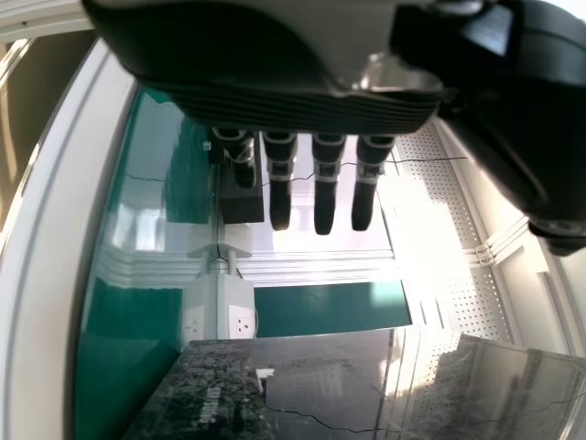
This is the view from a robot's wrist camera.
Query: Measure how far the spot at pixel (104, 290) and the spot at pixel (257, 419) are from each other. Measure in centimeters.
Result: 9.5 cm
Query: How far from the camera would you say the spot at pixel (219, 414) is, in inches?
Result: 6.2 in
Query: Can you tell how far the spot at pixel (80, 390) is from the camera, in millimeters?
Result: 113 mm
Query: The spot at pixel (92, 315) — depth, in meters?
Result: 0.134 m
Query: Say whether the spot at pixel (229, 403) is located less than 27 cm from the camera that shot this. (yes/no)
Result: yes
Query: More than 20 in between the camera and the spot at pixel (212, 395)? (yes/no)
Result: no
